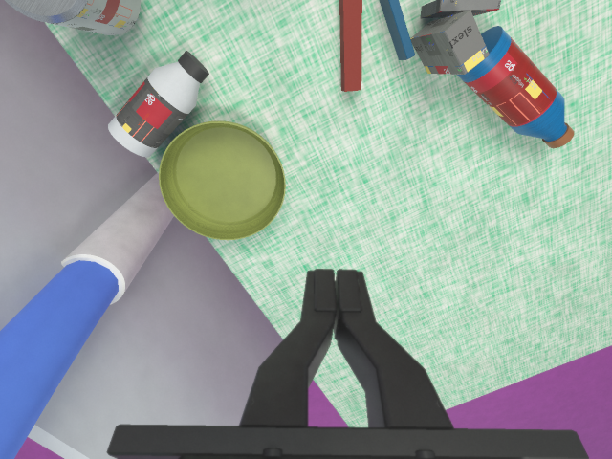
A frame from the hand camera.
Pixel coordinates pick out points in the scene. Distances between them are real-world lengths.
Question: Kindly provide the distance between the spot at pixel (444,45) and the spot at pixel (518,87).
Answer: Approximately 109 mm

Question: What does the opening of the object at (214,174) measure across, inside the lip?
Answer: Approximately 145 mm

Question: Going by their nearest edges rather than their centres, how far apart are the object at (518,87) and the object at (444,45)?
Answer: Approximately 11 mm

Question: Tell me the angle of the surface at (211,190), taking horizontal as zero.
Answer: Approximately 0°

